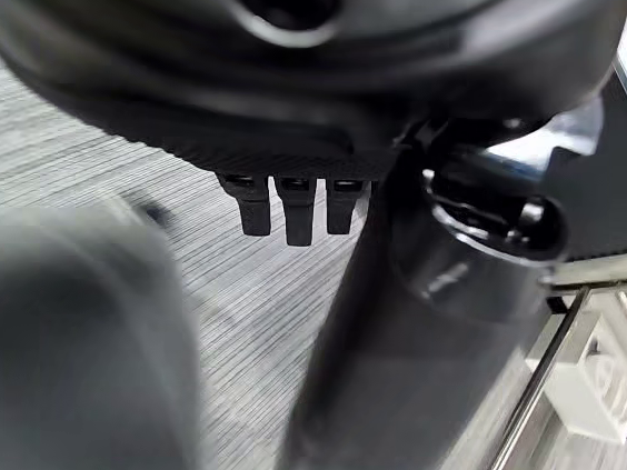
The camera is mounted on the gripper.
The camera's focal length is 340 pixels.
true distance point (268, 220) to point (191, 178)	21 inches
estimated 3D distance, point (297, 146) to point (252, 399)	25 inches
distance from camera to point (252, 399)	24 inches
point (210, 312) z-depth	24 inches
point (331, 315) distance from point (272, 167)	2 inches
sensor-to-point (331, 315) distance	4 inches
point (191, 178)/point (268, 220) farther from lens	point (191, 178)
